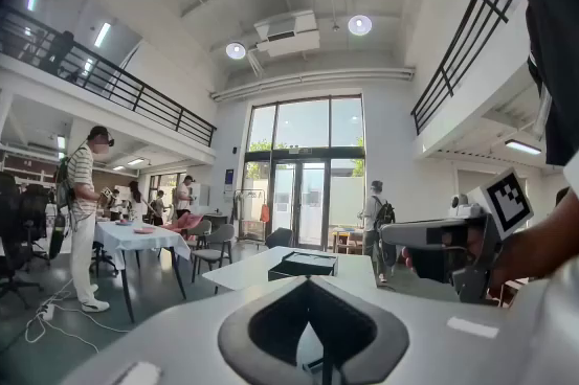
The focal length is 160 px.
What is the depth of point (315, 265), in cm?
65.7
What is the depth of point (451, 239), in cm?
14.0
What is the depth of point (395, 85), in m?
3.621
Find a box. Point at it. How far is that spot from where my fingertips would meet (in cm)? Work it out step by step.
Where the fingertips would meet: pixel (319, 272), depth ≈ 11.0 cm
Box: pixel (296, 263), depth ≈ 69.0 cm
Forward = object depth - fingertip depth = 69.0 - 11.0 = 58.0 cm
Right of the fingertips ≈ -5.9 cm
Down from the fingertips ≈ 23.4 cm
Distance = √(forward² + right² + down²) = √(58.0² + (-5.9)² + 23.4²) = 62.8 cm
